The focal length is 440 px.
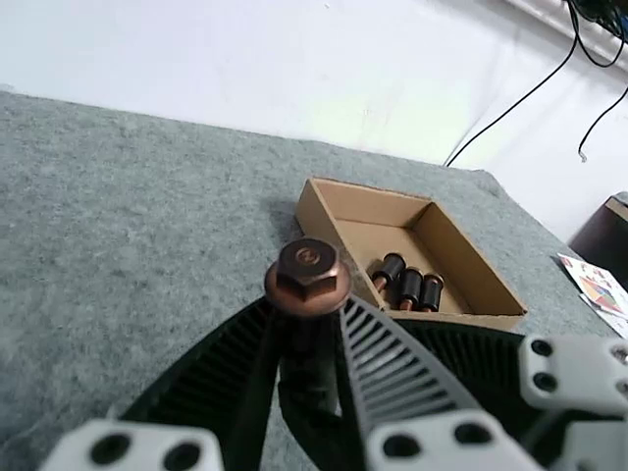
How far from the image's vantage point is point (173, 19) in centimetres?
41.0

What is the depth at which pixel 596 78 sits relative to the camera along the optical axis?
31.52 inches

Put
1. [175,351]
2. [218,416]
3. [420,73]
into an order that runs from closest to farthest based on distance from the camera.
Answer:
[218,416]
[175,351]
[420,73]

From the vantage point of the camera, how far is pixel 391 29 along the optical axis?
1.744 ft

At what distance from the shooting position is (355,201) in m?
0.434

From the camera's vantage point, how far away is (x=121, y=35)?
15.69 inches

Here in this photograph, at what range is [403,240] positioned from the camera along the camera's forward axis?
44.8 cm

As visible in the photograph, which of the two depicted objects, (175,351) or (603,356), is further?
(175,351)

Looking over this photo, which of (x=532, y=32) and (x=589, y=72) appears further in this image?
(x=589, y=72)

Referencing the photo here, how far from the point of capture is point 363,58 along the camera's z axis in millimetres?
540

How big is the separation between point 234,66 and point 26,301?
1.062 ft

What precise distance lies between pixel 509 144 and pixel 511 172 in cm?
8.5

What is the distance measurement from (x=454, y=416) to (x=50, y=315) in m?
0.227

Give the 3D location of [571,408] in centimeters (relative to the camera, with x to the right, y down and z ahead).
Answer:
(6.4, 4.3, 11.0)

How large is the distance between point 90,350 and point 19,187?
5.63 inches

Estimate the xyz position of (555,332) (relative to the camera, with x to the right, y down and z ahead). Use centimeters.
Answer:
(23.6, 9.2, 43.3)

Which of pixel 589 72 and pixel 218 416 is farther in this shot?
pixel 589 72

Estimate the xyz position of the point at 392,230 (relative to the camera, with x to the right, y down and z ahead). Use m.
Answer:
(0.081, -0.007, 0.457)

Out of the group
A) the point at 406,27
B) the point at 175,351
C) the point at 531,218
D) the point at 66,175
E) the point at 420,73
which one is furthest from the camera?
the point at 531,218

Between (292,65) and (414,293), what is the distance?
300 millimetres

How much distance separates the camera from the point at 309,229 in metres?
0.377

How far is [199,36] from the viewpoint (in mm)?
432

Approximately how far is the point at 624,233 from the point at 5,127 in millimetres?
1374
